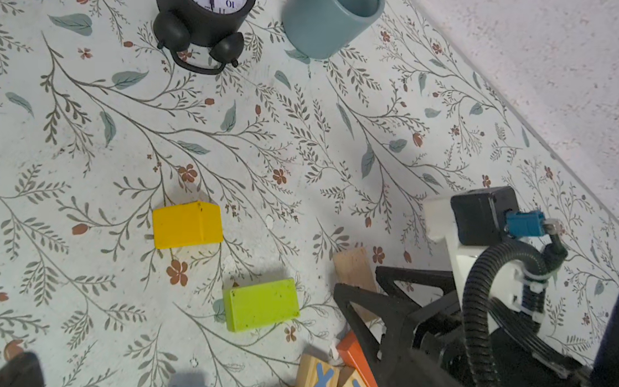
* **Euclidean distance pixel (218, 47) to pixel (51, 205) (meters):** 0.192
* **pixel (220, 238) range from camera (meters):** 0.300
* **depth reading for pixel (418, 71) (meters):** 0.514
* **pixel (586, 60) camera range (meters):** 0.578
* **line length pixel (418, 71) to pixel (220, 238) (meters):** 0.351
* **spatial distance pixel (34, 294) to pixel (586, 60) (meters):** 0.685
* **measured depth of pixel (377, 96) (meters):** 0.458
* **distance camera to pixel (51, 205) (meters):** 0.234
